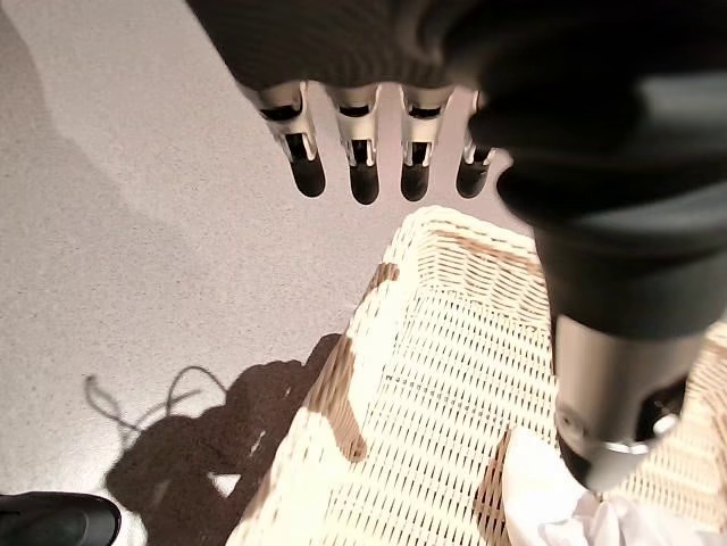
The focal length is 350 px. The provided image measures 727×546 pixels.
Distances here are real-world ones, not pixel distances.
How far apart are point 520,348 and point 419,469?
0.459ft

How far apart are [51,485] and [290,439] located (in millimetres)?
329

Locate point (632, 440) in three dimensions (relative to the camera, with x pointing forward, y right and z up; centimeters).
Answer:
(9.8, 7.2, -4.1)

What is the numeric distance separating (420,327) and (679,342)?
25.5 centimetres

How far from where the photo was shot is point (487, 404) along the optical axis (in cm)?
29.5

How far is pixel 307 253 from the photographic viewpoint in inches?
19.22

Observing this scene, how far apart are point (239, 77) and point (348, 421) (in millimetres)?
216

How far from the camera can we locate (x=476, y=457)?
275 millimetres

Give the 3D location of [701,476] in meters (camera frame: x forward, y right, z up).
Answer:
(0.300, 0.280, -0.155)

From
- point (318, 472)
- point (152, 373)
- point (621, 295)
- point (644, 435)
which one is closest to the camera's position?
point (621, 295)

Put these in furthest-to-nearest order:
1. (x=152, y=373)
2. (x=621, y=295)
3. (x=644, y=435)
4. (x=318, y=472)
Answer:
(x=152, y=373) → (x=318, y=472) → (x=644, y=435) → (x=621, y=295)

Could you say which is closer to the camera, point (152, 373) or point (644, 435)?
point (644, 435)

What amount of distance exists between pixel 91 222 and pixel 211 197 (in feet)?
0.49

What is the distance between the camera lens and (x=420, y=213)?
0.29m

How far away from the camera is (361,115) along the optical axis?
0.15 meters

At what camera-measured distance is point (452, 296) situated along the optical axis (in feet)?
1.13

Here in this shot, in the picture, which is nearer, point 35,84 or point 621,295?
point 621,295

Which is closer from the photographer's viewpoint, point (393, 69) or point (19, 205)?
point (393, 69)

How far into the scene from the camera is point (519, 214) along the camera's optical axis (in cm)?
6.9

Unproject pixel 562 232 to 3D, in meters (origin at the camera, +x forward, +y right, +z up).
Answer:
(0.062, 0.033, 0.011)

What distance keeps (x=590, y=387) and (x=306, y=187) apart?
139mm

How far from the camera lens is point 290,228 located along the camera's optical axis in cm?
50.3

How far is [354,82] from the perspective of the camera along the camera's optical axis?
7.7cm
